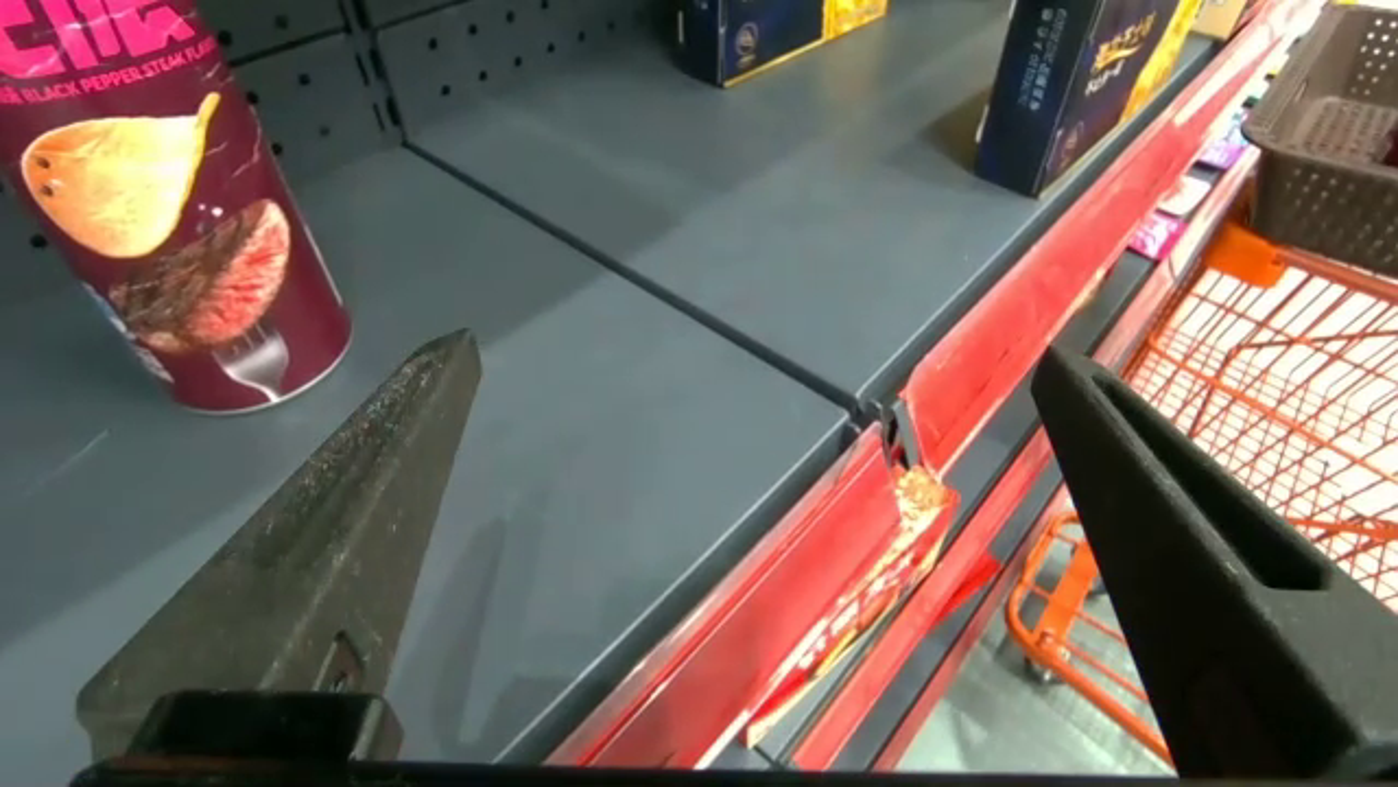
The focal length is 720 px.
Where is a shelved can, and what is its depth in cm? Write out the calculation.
Location: (188, 219)
Opposite edges: (57, 253), (263, 129)
Size in pixels = √((263 − 57)² + (253 − 129)²) = 240 px
Actual size ≈ 6.7 cm
Distance from the camera = focal length × actual size ÷ size in pixels = 720 × 6.7 ÷ 240 = 20.1 cm
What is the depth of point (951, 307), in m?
0.280
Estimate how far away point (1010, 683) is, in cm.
103.1
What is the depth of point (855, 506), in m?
0.235
